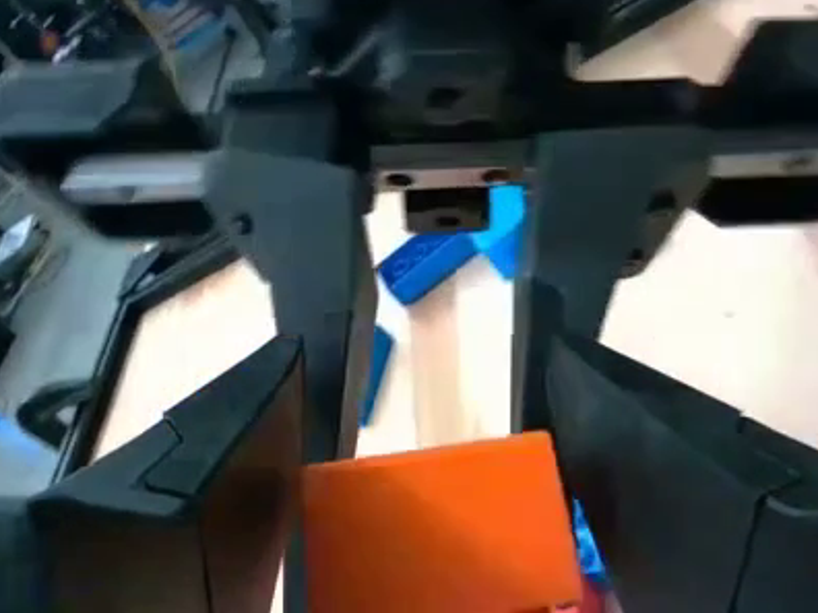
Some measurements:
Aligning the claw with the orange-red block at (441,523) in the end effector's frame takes 0.0 in to the right and 0.4 in down.
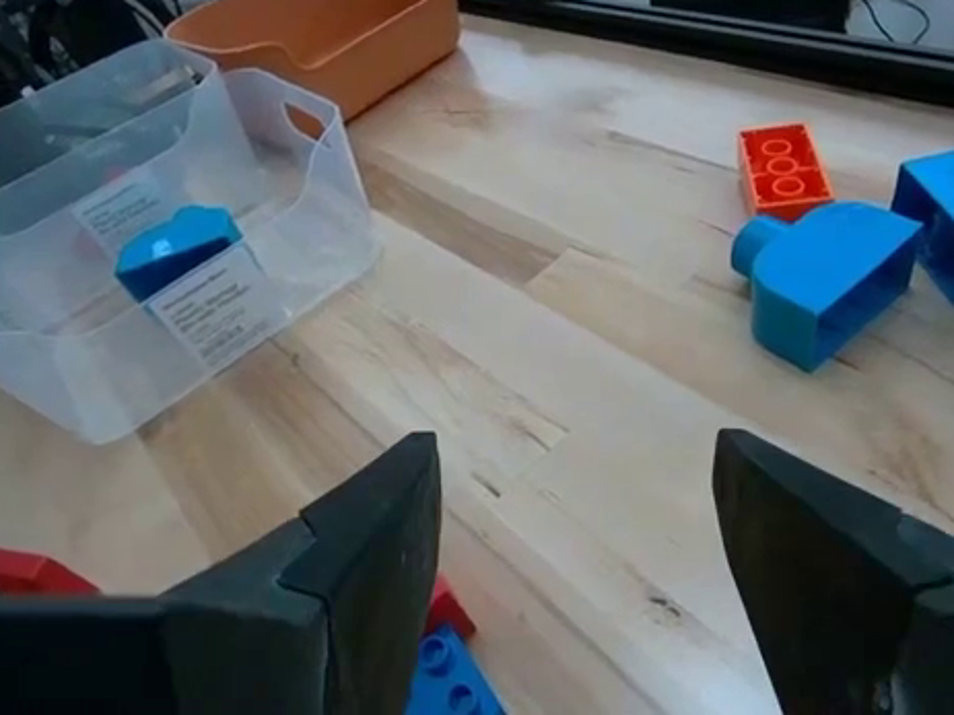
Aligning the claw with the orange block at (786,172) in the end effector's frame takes 4.6 in to the right and 0.9 in up.
